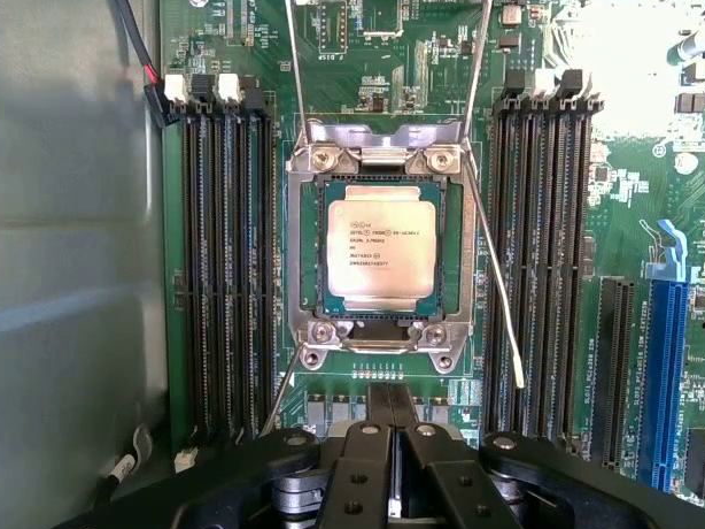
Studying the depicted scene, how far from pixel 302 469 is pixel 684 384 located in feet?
0.583

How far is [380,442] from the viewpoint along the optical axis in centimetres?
10.3

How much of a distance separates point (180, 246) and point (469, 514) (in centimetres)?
15.8

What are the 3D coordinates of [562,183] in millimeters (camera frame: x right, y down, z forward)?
(84, -33, 181)

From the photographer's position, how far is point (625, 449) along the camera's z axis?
192 mm

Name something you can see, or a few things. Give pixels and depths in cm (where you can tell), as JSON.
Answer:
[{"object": "cpu", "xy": [380, 250], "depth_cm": 18.1}, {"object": "thin wire lever", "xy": [500, 278]}, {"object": "green motherboard", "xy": [640, 198], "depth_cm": 18.3}]

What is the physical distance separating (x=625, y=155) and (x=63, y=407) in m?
0.223

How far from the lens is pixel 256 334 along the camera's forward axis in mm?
194

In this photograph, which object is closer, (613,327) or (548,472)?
(548,472)

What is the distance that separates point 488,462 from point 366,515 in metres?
0.039

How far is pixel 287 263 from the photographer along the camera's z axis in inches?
7.50

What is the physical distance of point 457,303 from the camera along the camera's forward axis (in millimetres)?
188

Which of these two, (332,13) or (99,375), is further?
(332,13)

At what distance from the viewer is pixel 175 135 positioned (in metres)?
0.186

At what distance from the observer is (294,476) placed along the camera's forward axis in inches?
3.77

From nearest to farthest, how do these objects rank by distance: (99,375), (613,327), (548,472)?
(548,472) → (99,375) → (613,327)

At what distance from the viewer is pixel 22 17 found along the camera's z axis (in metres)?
0.117

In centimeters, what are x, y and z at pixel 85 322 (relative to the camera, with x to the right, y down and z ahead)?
(-8.8, 1.9, 14.7)
